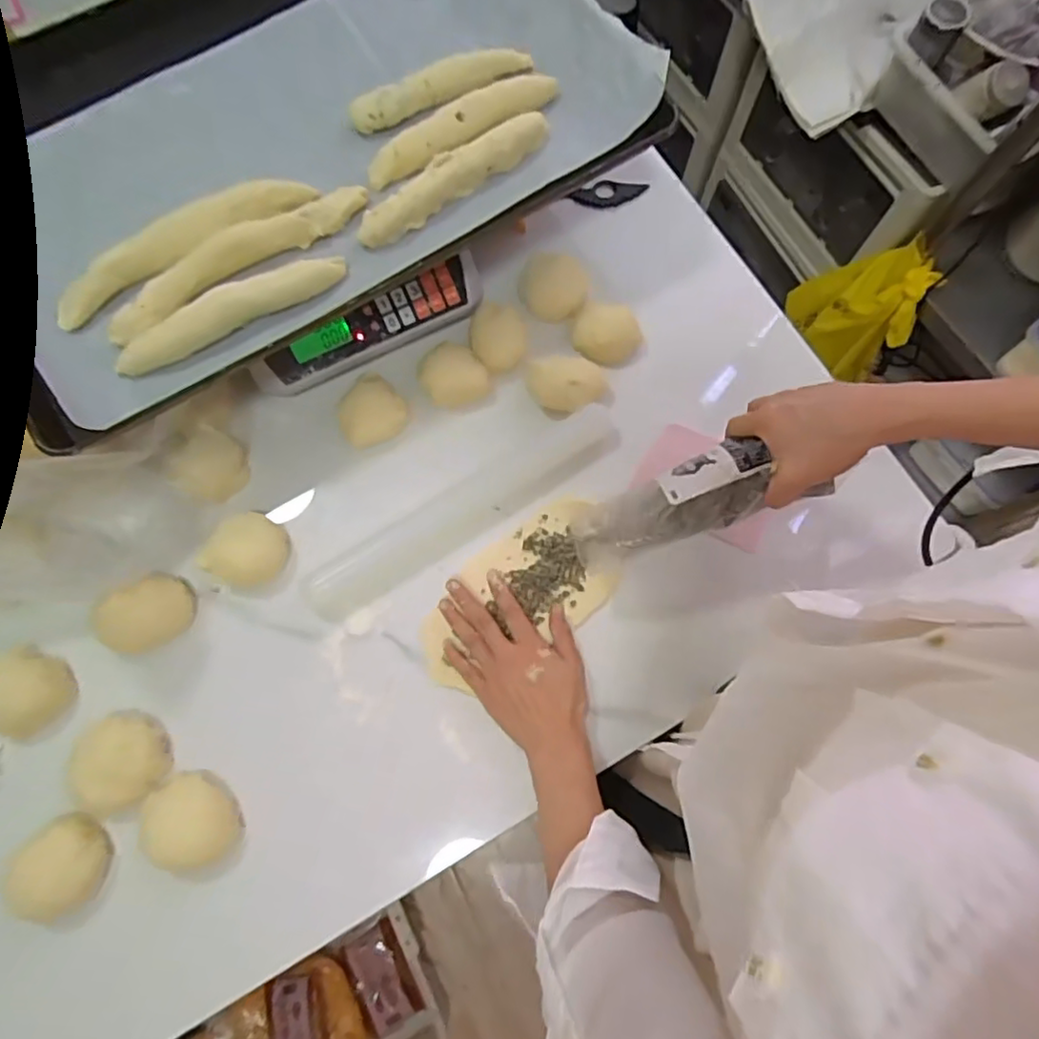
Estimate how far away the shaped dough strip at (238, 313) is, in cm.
51.7
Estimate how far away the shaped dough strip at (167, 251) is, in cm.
53.7
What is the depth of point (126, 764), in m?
0.48
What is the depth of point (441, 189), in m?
0.55
